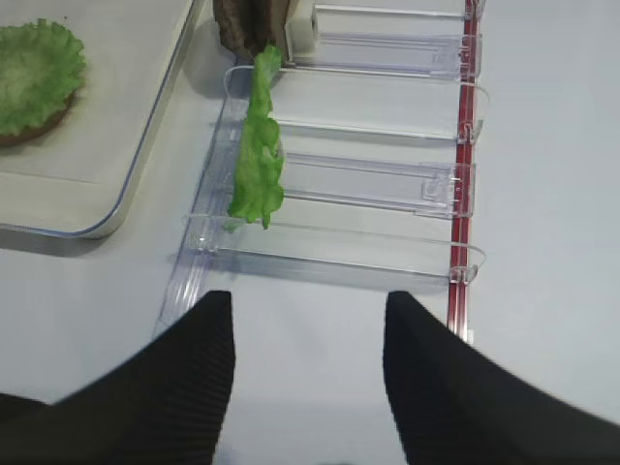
Q: what is distance between pixel x=322, y=117 and pixel x=432, y=73
[cm] Number only.
A: 9.4
Q: Tell me the distance between pixel x=458, y=48 and pixel x=64, y=112. [cm] Number only.
A: 31.2
Q: At what distance from the camera does pixel x=72, y=18 appear? [cm] Number only.
A: 41.7
Q: Pixel x=258, y=442 to pixel x=370, y=89, how far? [cm] Number only.
A: 25.7
Q: What's the depth to pixel x=458, y=48? [cm] Number only.
A: 37.6
Q: Depth comparison between pixel x=258, y=442 and pixel x=64, y=112: which is farther?
A: pixel x=64, y=112
Q: I'd like the distance from the camera to pixel x=322, y=117. [cm] Number only.
A: 35.9
